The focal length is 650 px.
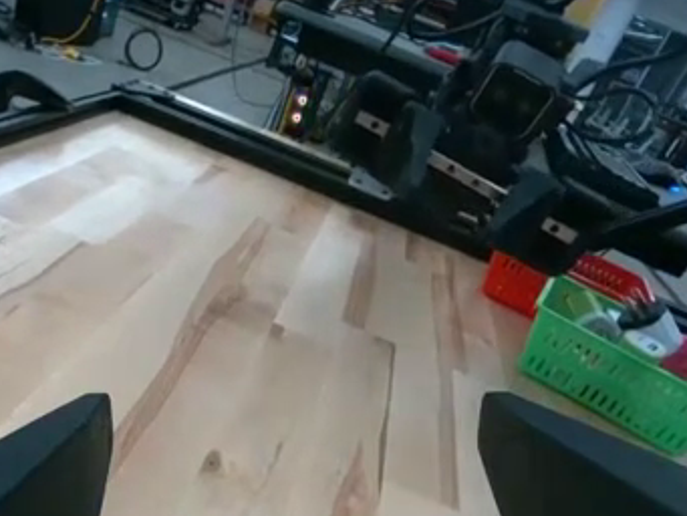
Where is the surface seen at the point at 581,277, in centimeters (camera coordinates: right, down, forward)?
(22.5, 2.0, 67.1)

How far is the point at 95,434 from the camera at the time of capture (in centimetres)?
9.0

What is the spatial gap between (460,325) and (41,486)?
0.513 m

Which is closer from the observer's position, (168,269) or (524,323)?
(168,269)

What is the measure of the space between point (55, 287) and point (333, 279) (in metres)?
0.239

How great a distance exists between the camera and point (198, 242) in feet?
1.661

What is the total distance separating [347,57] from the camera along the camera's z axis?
1.093 m

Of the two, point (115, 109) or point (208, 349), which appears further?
point (115, 109)

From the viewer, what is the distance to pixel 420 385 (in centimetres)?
44.5

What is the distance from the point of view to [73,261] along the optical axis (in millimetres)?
406

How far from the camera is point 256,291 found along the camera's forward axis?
472 mm

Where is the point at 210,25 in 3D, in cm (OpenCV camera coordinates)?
(-96.7, -166.9, 470.9)

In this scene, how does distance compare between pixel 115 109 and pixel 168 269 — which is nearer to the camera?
pixel 168 269

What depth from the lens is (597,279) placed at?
2.248 feet

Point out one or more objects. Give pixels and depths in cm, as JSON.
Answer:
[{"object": "green tray", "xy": [599, 371], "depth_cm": 50.7}]

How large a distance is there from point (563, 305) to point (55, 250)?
40.0 centimetres

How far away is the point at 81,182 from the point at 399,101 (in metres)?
0.262

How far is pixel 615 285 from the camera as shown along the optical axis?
69.2cm
